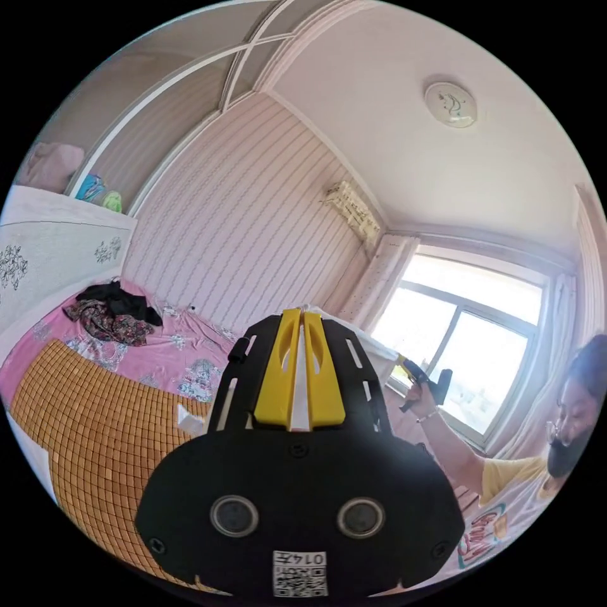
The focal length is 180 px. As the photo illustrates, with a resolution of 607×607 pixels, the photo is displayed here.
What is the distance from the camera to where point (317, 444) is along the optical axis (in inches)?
1.86

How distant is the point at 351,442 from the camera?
0.155 feet

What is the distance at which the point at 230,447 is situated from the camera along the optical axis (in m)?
0.044

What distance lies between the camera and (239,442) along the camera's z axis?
4.6 cm

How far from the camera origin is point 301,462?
0.042 metres

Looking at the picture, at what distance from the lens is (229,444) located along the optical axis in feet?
0.147

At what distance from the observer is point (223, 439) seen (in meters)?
0.047
